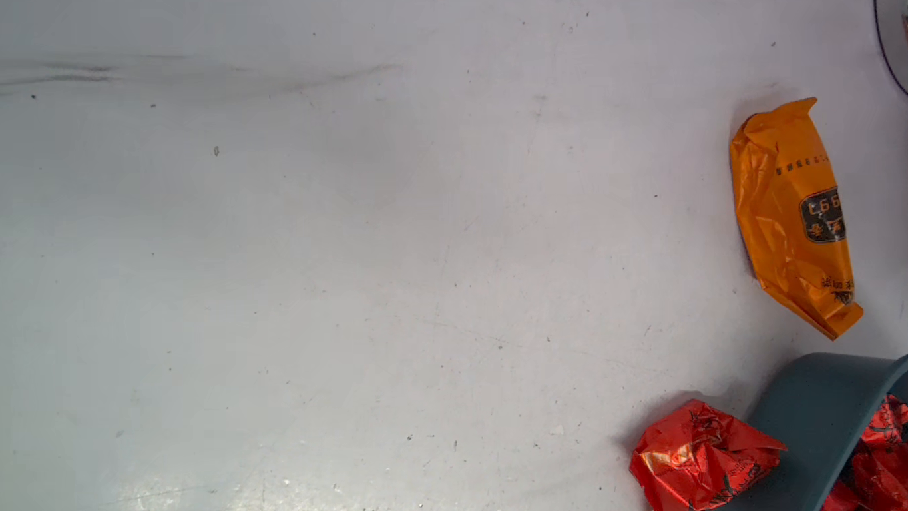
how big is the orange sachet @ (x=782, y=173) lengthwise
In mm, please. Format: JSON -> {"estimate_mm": 123}
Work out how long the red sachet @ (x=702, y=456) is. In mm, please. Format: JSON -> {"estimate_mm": 74}
